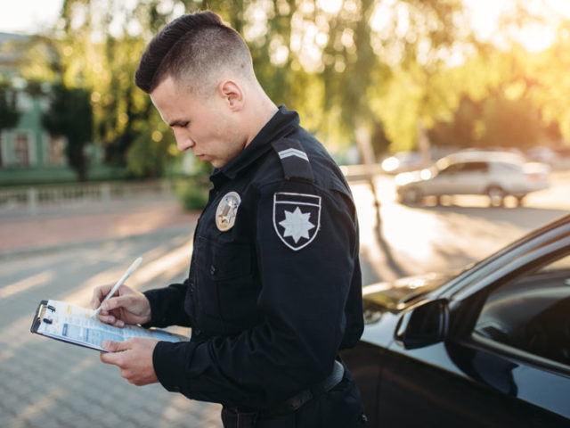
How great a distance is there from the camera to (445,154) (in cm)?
4791

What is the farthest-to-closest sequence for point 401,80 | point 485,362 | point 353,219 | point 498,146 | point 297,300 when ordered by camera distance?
point 498,146, point 401,80, point 485,362, point 353,219, point 297,300

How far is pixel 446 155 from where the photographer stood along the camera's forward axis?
157ft

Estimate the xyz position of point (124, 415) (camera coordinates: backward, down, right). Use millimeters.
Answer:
(-3695, 1390, -1113)

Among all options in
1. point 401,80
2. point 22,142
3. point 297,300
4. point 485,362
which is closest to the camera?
point 297,300

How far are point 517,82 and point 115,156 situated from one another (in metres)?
22.6

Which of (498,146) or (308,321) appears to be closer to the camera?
(308,321)

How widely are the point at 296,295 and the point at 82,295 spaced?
6677 mm

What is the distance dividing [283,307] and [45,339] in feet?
16.6

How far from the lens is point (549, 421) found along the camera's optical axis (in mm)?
1484

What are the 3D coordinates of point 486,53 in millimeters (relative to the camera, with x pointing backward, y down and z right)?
(-14031, -4225, 5302)

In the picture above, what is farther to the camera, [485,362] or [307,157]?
[485,362]

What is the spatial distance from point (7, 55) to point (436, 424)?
117ft

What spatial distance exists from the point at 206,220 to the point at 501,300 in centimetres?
151

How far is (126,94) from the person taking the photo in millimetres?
12000

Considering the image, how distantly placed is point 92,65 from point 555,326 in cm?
1179

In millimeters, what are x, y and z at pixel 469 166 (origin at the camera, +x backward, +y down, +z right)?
(-16797, -1499, 5814)

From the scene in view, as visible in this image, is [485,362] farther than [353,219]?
Yes

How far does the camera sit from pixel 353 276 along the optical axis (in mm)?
1525

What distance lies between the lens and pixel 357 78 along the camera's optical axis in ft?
41.0

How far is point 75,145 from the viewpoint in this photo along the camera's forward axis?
2844 centimetres

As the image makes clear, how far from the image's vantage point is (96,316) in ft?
5.36

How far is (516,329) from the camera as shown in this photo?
2076mm
